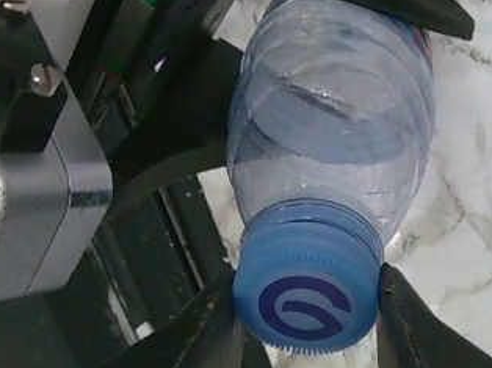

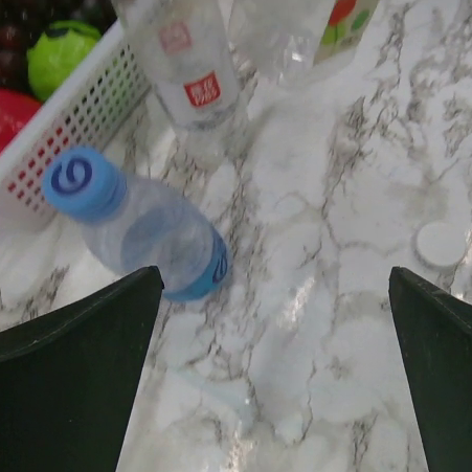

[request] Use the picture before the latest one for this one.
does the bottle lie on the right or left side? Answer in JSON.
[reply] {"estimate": "right"}
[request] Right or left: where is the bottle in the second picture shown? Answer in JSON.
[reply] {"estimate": "left"}
